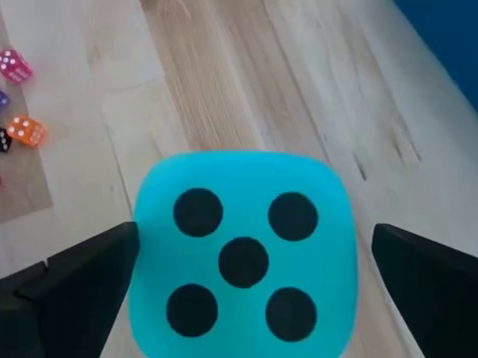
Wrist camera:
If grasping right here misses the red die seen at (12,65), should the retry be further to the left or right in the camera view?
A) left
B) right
A
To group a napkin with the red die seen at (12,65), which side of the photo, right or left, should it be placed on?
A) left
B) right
A
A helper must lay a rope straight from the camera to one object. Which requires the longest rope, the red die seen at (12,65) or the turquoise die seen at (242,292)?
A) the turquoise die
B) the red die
B
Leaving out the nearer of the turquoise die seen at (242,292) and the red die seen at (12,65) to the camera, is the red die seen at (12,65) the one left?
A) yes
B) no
A
